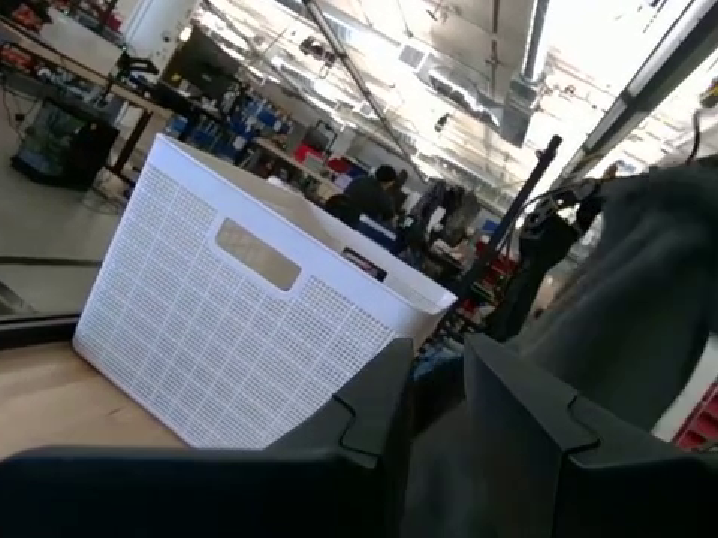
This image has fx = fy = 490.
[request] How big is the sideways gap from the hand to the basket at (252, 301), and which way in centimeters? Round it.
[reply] 13 left
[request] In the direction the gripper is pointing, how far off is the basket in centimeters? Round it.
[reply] 28
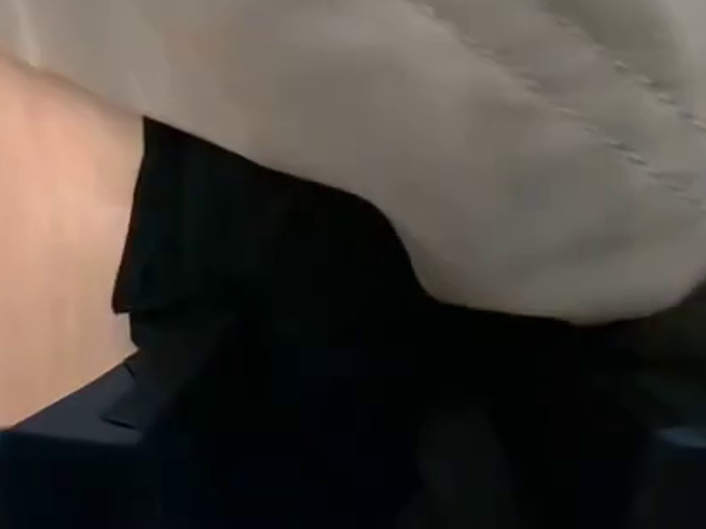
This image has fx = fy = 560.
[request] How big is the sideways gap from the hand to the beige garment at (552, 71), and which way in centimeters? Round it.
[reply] 3 right
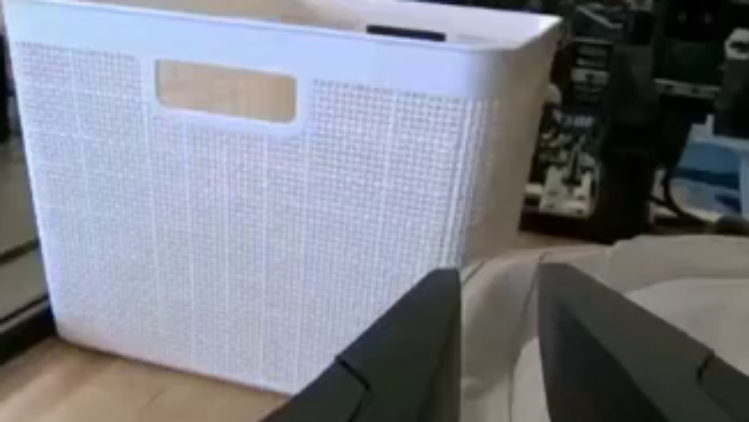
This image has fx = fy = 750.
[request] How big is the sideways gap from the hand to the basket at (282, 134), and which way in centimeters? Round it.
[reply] 9 left
